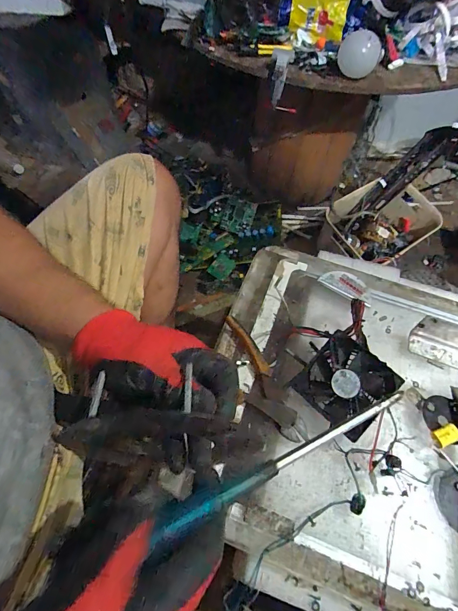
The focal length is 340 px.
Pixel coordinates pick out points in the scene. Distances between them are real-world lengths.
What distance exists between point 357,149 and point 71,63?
940mm

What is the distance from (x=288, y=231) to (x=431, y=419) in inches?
26.82

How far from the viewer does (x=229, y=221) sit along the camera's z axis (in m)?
0.92

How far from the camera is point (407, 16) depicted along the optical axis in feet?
1.77

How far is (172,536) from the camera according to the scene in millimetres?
219

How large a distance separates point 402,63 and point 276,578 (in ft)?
2.55

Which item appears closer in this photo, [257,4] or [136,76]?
[257,4]

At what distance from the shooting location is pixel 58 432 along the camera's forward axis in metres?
0.32

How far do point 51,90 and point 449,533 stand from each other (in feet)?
4.25

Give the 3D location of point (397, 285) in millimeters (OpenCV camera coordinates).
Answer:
(272, -37, 534)

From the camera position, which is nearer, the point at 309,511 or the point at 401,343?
the point at 309,511

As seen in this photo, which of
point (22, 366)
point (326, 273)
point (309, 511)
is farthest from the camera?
point (326, 273)

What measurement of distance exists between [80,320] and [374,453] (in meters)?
0.36

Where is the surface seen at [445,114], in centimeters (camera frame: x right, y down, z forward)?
(83.5, -74.1, 121.0)

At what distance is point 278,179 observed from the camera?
1080 millimetres

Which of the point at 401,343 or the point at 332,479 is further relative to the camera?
the point at 401,343

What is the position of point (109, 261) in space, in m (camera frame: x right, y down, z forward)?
(-0.147, -0.058, 0.419)

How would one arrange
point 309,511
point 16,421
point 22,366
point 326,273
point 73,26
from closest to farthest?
point 16,421
point 22,366
point 309,511
point 326,273
point 73,26

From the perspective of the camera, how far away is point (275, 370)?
0.46 m

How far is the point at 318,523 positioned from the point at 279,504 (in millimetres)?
43

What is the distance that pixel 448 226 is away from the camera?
104.1 cm

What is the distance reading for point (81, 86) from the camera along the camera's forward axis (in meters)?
0.96

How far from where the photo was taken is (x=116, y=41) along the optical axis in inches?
37.37
